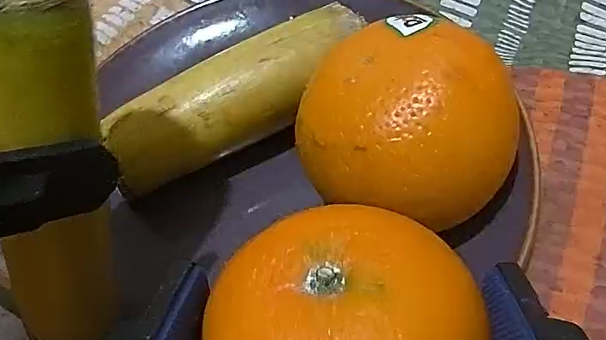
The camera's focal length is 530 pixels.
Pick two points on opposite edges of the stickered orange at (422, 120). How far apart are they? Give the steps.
Physical span ≈ 6.3 cm
Endpoints: (305, 88), (518, 146)
Apparent span = sqrt((518 - 305)^2 + (146 - 88)^2) = 221 px
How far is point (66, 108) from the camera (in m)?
0.115
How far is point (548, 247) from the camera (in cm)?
15.5
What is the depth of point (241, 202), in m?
0.182
